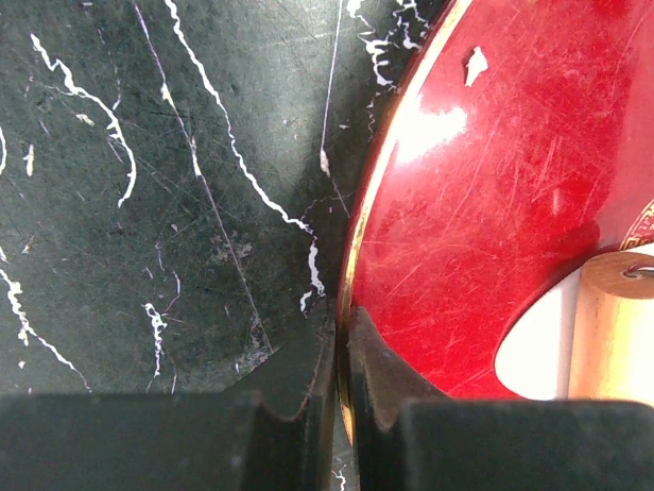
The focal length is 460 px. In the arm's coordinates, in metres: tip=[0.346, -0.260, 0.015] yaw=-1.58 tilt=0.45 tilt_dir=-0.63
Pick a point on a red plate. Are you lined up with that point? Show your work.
Red plate: pixel (429, 132)
Going straight down, the gripper lands at: (340, 312)
Gap right in the image ≈ 0.024 m
Gap up in the image ≈ 0.058 m
Image right, in the arm's axes = (cos(yaw), sin(yaw)) = (cos(-1.58), sin(-1.58)) = (-0.009, -1.000)
Image up, in the arm's axes = (-sin(yaw), cos(yaw)) = (1.000, -0.009)
Move = gap right × image right + gap up × image up = 0.024 × (-0.009, -1.000) + 0.058 × (1.000, -0.009) = (0.058, -0.025) m
Goal = tip + move = (0.346, -0.260) + (0.058, -0.025) = (0.404, -0.285) m
Length of the move = √(0.058² + (-0.025)²) = 0.063 m
Lined up (within 0.02 m)? 0.063 ≥ 0.02, so no
